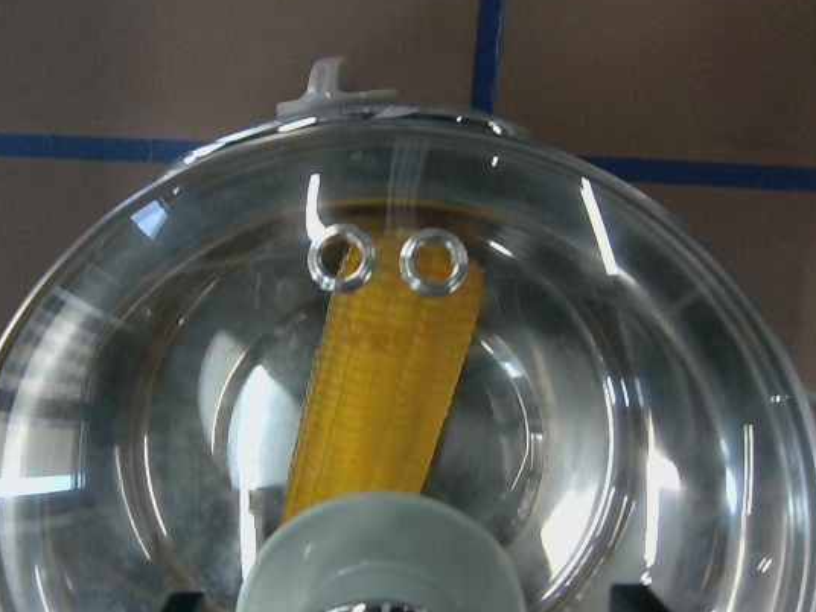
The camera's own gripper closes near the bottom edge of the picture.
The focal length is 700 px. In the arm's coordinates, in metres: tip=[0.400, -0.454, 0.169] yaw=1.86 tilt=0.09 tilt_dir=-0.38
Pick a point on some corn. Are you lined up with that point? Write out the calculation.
Corn: at (393, 349)
Where the gripper would land: (404, 605)
Offset right in the picture ≈ -0.001 m
Offset up in the picture ≈ 0.046 m
Picture right, in the arm's axes = (cos(yaw), sin(yaw)) = (cos(1.86), sin(1.86)) = (-0.285, 0.958)
Picture up, in the arm's axes = (-sin(yaw), cos(yaw)) = (-0.958, -0.285)
Move = offset right × picture right + offset up × picture up = -0.001 × (-0.285, 0.958) + 0.046 × (-0.958, -0.285) = (-0.044, -0.014) m
Goal = tip + move = (0.400, -0.454) + (-0.044, -0.014) = (0.356, -0.468) m
Distance to move = √((-0.044)² + (-0.014)²) = 0.046 m
Lined up (within 0.02 m)? 0.046 ≥ 0.02, so no
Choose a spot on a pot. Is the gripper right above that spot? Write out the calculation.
Pot: at (612, 420)
Where the gripper would land: (404, 605)
Offset right in the picture ≈ 0.080 m
Offset up in the picture ≈ 0.013 m
Picture right, in the arm's axes = (cos(yaw), sin(yaw)) = (cos(1.86), sin(1.86)) = (-0.285, 0.958)
Picture up, in the arm's axes = (-sin(yaw), cos(yaw)) = (-0.958, -0.285)
Move = offset right × picture right + offset up × picture up = 0.080 × (-0.285, 0.958) + 0.013 × (-0.958, -0.285) = (-0.035, 0.073) m
Goal = tip + move = (0.400, -0.454) + (-0.035, 0.073) = (0.365, -0.381) m
Distance to move = √((-0.035)² + 0.073²) = 0.081 m
Lined up (within 0.02 m)? 0.081 ≥ 0.02, so no
